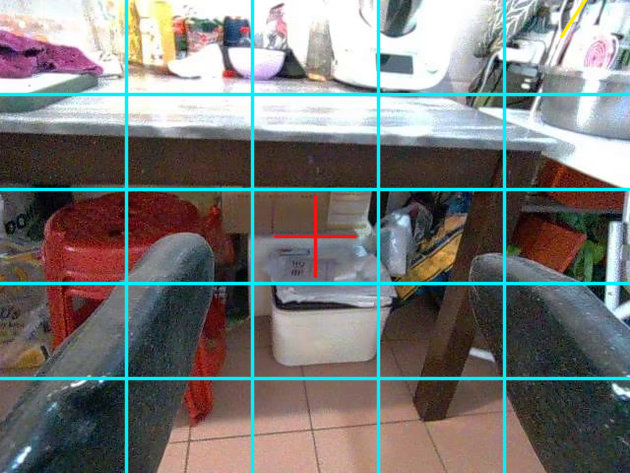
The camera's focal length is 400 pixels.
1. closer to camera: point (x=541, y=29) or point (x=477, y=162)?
point (x=477, y=162)
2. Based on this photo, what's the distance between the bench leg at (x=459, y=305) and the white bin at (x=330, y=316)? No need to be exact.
32 centimeters
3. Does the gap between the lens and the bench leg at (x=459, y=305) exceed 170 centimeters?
no
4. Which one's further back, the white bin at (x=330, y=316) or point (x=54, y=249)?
the white bin at (x=330, y=316)
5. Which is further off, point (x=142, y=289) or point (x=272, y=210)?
point (x=272, y=210)
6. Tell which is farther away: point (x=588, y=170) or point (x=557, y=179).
point (x=557, y=179)
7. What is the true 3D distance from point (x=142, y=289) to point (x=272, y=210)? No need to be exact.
104 centimeters
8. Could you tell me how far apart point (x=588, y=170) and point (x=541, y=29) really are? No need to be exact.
53 centimeters
